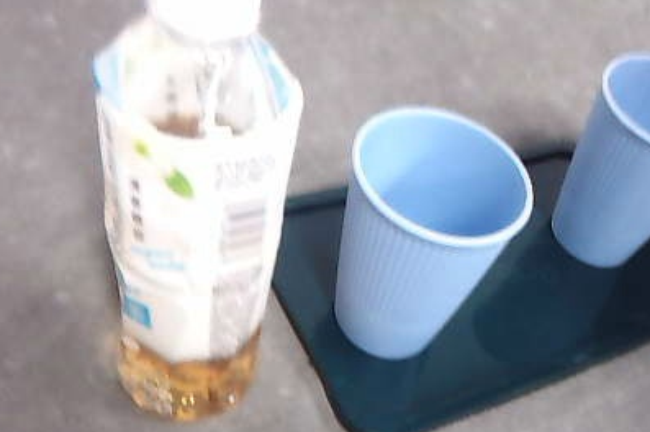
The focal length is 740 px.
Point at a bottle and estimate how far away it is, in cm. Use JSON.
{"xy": [198, 99], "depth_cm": 22.0}
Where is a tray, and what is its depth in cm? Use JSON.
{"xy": [547, 316], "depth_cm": 43.9}
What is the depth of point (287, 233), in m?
0.426
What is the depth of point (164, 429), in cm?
34.2
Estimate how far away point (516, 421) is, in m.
0.394
